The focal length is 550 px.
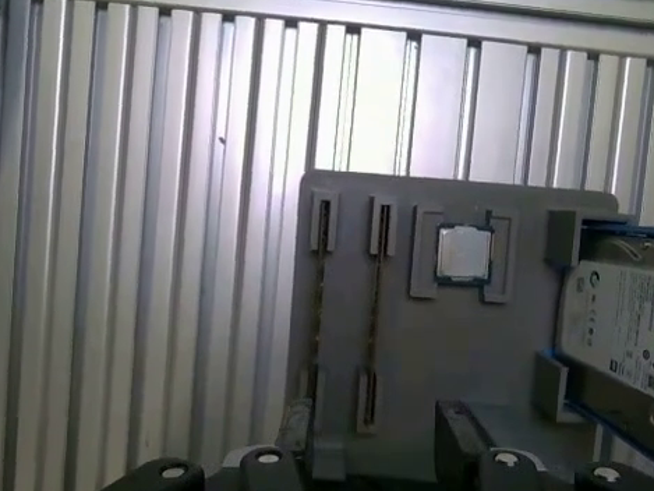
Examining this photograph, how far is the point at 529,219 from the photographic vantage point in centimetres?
34.8

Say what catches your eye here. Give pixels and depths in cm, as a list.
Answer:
- grey holder [473, 350]: 35.3 cm
- ram [374, 315]: 34.7 cm

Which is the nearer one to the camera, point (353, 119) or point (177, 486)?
point (177, 486)

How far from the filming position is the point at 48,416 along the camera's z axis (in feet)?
1.176

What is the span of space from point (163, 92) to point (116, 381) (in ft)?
0.617

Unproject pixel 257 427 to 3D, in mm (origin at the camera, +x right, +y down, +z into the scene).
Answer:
(-46, 119, 360)

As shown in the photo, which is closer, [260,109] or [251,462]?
[251,462]

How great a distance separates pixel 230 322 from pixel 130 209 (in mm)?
96

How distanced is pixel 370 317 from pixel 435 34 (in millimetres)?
185

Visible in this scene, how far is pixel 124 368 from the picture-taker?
1.173 feet

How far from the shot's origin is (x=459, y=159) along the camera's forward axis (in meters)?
0.353

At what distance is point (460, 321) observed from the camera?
351 millimetres

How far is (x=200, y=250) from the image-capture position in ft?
1.161

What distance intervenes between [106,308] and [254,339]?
9.7cm

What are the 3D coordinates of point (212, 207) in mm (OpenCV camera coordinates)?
(-73, -25, 354)

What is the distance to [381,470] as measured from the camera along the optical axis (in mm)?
356

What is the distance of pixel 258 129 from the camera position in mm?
350
